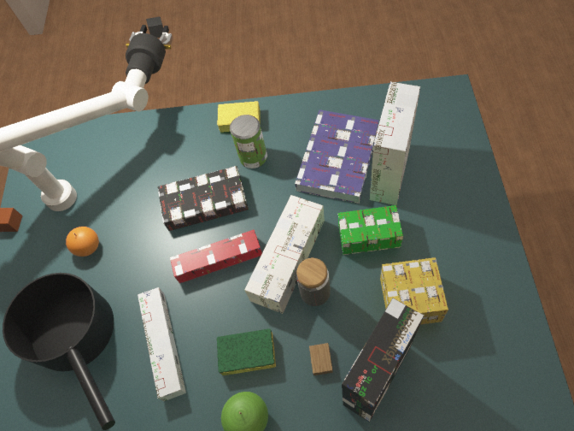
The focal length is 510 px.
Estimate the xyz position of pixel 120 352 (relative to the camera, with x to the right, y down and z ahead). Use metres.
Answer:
(-0.325, 0.269, 1.038)

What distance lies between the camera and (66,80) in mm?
2440

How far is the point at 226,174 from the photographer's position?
116.4 cm

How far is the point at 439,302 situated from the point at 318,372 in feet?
0.85

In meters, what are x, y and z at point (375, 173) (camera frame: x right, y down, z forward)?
(0.181, -0.086, 1.039)

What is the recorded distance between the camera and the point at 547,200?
189.6 cm

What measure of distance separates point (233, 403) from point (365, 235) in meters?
0.40

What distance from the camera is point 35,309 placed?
1.07 metres

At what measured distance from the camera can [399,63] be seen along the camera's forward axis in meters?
2.29

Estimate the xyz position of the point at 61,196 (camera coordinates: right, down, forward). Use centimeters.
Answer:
(-50.0, -4.3, 118.8)

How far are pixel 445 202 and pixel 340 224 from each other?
252mm

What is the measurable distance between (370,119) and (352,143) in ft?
0.27

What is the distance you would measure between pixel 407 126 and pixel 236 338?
520 millimetres

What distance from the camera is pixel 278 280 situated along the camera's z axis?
39.39 inches

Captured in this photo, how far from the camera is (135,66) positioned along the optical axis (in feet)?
3.88

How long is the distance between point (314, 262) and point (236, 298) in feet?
0.67

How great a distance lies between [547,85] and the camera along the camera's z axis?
215.1 centimetres

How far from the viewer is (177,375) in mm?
968
